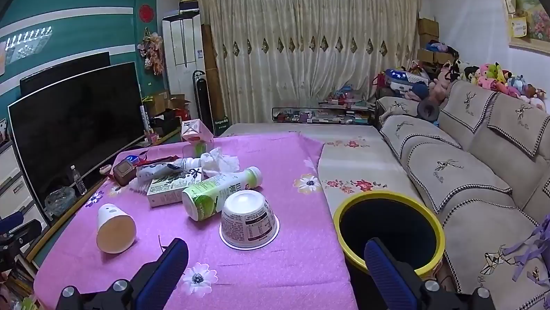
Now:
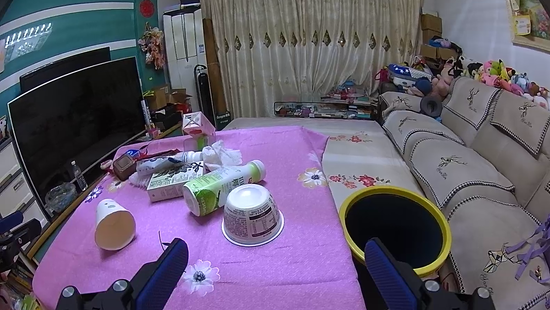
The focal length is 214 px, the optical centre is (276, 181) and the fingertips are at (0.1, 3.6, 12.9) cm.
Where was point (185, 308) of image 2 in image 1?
[184, 308]
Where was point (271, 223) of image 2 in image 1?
[266, 228]
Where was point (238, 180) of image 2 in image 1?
[235, 186]
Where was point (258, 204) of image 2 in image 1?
[254, 209]
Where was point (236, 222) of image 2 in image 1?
[233, 227]
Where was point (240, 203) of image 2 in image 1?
[236, 209]
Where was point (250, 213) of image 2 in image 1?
[246, 218]
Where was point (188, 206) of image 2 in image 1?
[187, 211]
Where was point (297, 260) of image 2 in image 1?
[292, 263]
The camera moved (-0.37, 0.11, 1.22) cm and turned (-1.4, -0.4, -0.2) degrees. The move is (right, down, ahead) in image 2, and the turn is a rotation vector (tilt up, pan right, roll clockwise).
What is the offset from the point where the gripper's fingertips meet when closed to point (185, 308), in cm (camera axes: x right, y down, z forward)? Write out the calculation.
Same point in image 1: (184, 308)
Lens distortion: too large to triangulate
Depth by eye ≈ 19.8 cm
Right of the camera ≈ -10.5 cm
Down from the camera ≈ 14.6 cm
Offset = (right, down, depth) - fingertips = (-10.5, 14.6, 19.8) - (0.1, 3.6, 12.9) = (-10.6, 11.0, 6.9) cm
Between the fingers? no
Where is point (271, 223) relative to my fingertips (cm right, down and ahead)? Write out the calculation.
Same point in image 1: (266, 228)
Lens distortion: small
Without the rotation = (266, 228) rotated by (1.4, 0.4, 0.2) degrees = (267, 223)
Parallax in x = 267 - 271 = -4 px, too small to triangulate
Depth by eye ≈ 28.3 cm
Right of the camera ≈ -0.7 cm
Down from the camera ≈ 5.7 cm
Offset = (right, down, depth) - fingertips = (-0.7, 5.7, 28.3) - (0.1, 3.6, 12.9) = (-0.8, 2.1, 15.4) cm
Between the fingers? no
